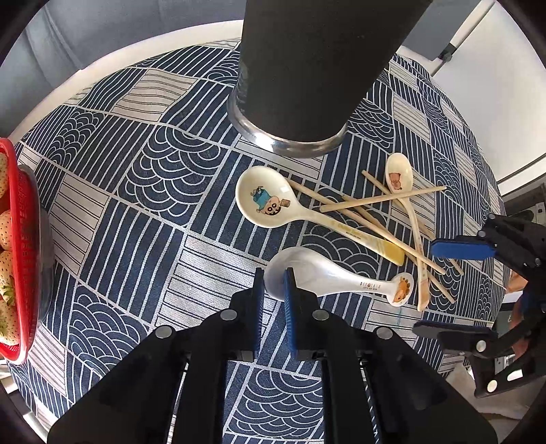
Q: Please tell me the depth of point x=158, y=117 as seen from the camera.
1) 30.0 cm 2) 4.0 cm 3) 15.3 cm 4) 7.8 cm
A: 3
Q: Please tell me the depth of point x=200, y=310 as seen from the camera.
1) 21.5 cm 2) 12.4 cm
A: 2
Q: Please tell me the depth of point x=280, y=143 as seen from the camera.
1) 74.6 cm 2) 7.4 cm 3) 34.5 cm 4) 16.0 cm
A: 4
Q: Please tell me the depth of point x=233, y=139 as seen from the camera.
1) 8.3 cm 2) 16.1 cm
A: 2
Q: Please tell me the depth of point x=266, y=328 as seen from the camera.
1) 7.3 cm 2) 12.9 cm
A: 2
